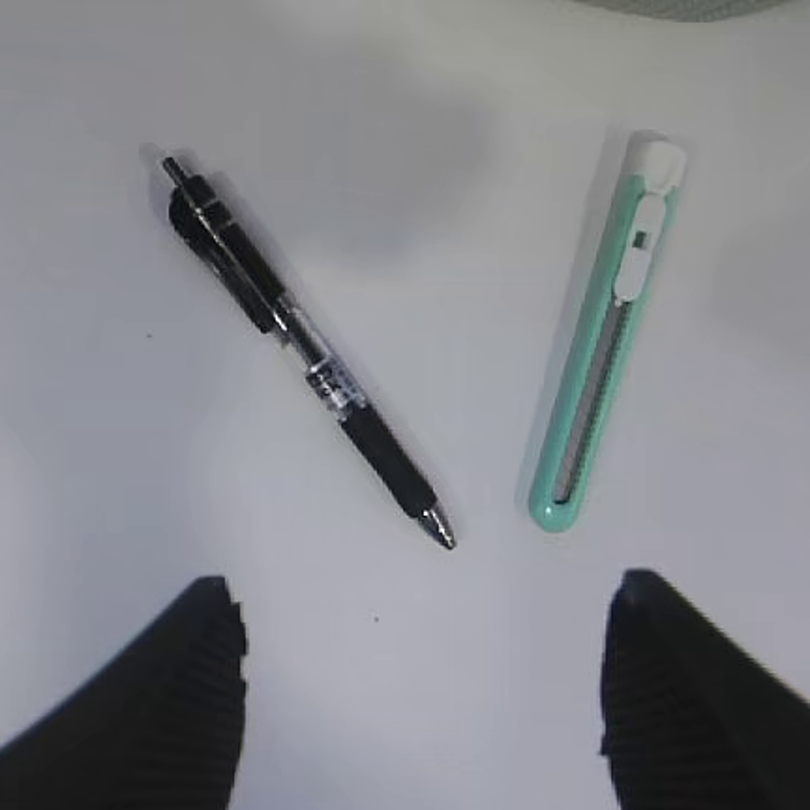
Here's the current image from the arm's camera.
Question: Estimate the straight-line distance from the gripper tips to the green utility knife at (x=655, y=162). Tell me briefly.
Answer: 207 millimetres.

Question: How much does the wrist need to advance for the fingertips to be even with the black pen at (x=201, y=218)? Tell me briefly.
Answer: Something like 172 millimetres.

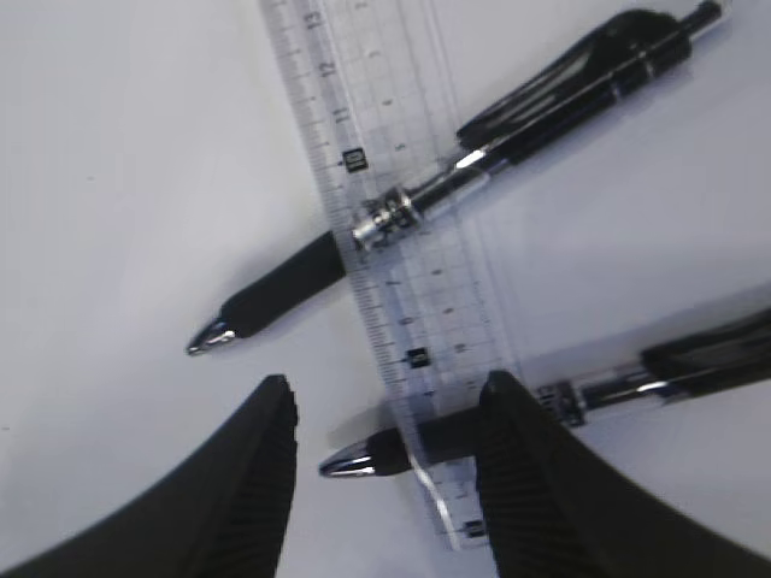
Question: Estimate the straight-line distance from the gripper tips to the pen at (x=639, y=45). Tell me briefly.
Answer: 89 millimetres.

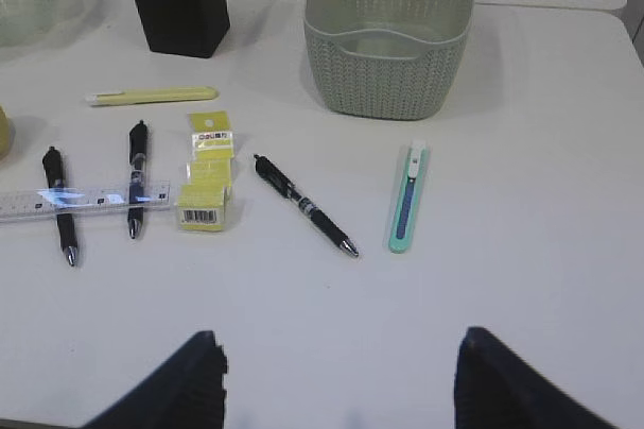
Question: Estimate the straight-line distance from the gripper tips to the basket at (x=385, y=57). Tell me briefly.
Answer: 375 millimetres.

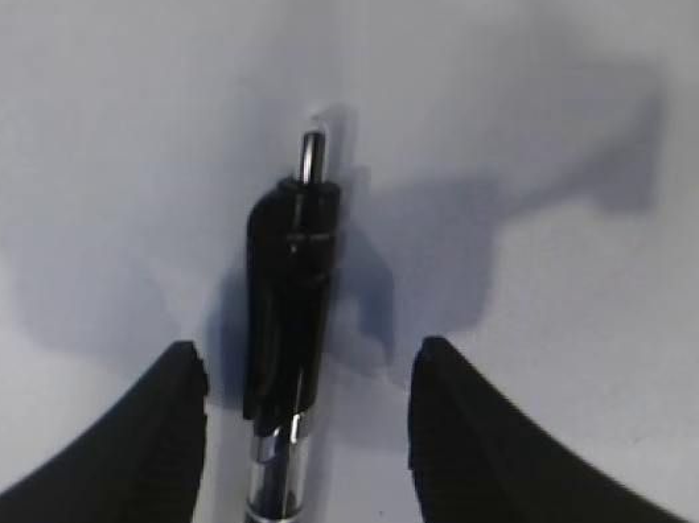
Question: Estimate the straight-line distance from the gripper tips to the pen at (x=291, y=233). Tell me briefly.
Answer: 26 millimetres.

